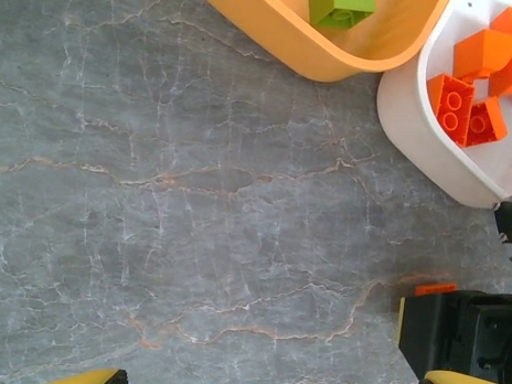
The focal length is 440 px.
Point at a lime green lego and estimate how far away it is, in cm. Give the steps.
Pixel: (344, 0)
Edge pixels: (309, 2), (374, 2)
Span in pixels = 374 - 309 = 65 px
Real span: about 4.3 cm
Distance from the camera = focal length * real span / span in pixels = 440 * 4.3 / 65 = 29.1 cm
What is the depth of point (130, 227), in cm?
26.2
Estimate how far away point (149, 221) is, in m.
0.266
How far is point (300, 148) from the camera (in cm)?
30.2
